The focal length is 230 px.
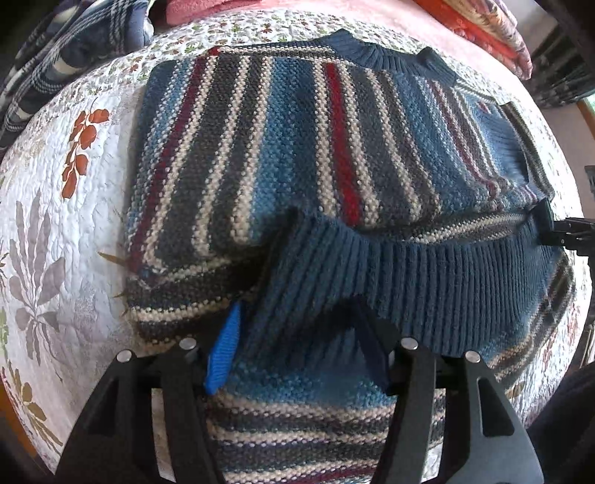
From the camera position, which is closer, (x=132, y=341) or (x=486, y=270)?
(x=132, y=341)

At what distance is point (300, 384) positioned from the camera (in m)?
0.105

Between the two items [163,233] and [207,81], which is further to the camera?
[207,81]

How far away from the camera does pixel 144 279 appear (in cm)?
10.3

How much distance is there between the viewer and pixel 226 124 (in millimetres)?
128

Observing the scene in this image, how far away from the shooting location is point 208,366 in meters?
0.066

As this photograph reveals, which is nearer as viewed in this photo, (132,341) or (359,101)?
(132,341)

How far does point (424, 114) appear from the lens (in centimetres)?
14.9

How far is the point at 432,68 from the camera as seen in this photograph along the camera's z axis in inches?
7.38

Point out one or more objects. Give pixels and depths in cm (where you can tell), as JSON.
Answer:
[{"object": "striped knit sweater", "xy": [297, 148], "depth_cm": 13.1}, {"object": "floral quilt", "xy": [74, 223]}]

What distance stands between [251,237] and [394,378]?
0.089m

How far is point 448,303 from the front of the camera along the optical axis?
0.382ft

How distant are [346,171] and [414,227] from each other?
0.186 feet

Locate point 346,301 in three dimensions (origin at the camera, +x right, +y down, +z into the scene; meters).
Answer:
(0.024, 0.030, 0.112)

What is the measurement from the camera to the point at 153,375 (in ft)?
0.186

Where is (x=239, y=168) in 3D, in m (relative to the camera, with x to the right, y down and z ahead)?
(-0.034, -0.043, 0.123)

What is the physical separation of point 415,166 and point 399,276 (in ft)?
0.247

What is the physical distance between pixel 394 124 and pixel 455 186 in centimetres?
6.4
